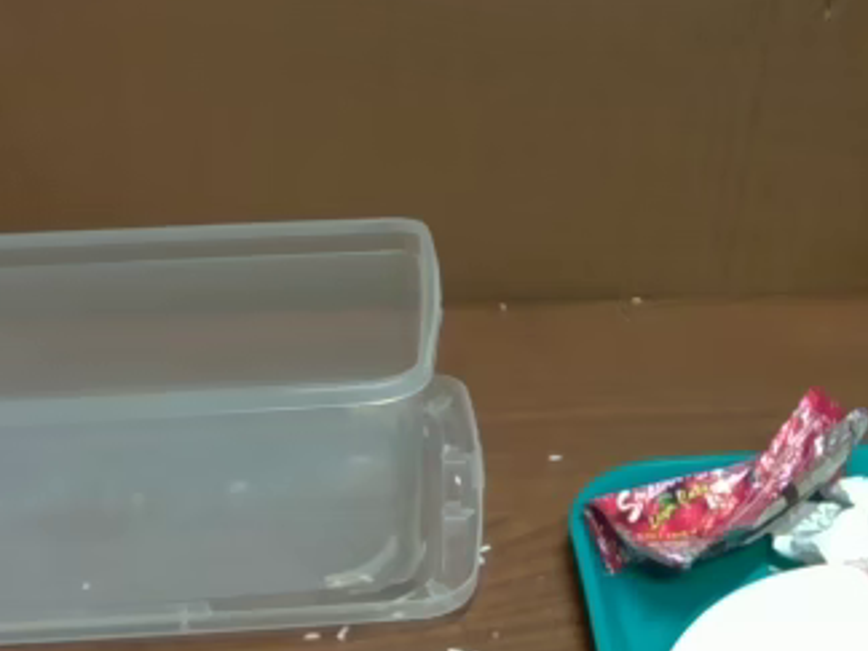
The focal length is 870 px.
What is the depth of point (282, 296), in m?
0.438
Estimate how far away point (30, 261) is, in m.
0.427
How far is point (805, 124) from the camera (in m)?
0.566
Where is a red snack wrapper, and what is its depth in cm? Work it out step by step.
Position in the image: (679, 521)
Edges: (601, 556), (866, 421)
Apparent span = √((866 − 601)² + (556 − 421)²) = 297 px
Actual span ≈ 13.4 cm
Distance = focal length × actual span / apparent span = 870 × 13.4 / 297 = 39.3 cm
